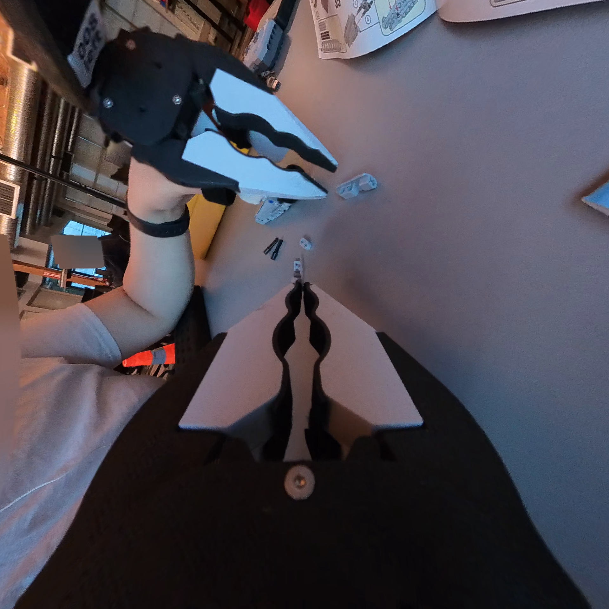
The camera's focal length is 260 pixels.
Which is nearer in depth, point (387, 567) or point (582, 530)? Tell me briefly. Point (387, 567) is nearer.
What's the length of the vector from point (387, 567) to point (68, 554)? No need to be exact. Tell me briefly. ~2 in
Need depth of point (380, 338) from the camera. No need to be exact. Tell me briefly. That's 4 in.
